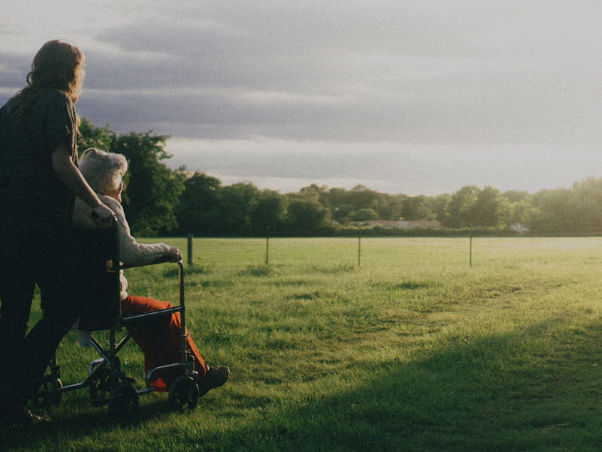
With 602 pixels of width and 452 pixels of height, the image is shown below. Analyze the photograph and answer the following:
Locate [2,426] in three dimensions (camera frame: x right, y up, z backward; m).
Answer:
(-1.66, -1.13, -3.68)

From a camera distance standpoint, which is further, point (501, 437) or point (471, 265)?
point (471, 265)

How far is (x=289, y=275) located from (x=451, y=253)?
19.4 metres

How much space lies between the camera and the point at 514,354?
566 centimetres

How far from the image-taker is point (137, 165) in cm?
4842

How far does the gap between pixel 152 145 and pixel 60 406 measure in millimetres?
47429

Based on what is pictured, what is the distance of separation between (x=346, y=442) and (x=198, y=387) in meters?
1.23

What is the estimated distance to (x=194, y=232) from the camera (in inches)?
2996

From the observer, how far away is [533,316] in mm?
7886

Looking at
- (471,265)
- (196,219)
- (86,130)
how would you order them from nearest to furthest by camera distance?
(471,265) < (86,130) < (196,219)

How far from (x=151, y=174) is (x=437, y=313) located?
4208cm

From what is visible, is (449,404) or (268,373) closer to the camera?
(449,404)

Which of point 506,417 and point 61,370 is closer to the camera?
point 506,417

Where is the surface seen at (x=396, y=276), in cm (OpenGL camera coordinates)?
(208, -109, -1293)

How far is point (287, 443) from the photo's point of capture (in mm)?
3398

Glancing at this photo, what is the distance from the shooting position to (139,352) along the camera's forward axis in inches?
234

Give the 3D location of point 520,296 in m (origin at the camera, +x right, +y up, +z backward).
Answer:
(3.79, -1.21, -10.12)

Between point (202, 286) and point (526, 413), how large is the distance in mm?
8987

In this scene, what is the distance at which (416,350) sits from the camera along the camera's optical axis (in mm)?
5946

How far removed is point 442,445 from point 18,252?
2.56m

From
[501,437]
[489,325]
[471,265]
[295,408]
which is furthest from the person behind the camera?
[471,265]

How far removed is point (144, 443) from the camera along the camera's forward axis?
3473 mm

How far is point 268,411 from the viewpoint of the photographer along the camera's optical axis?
4.03 meters
